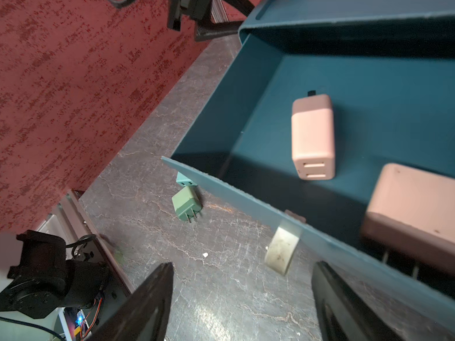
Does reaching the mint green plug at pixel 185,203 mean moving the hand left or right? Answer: Should be left.
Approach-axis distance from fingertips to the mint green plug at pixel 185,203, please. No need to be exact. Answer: Roughly 22 centimetres ahead of the tips.
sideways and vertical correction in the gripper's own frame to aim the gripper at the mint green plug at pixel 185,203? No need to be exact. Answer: The gripper should go 10 centimetres left and 13 centimetres down.
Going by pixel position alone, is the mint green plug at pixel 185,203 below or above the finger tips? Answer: The mint green plug at pixel 185,203 appears above the finger tips in the image.
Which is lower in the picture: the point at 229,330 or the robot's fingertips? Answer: The point at 229,330 is lower in the picture.
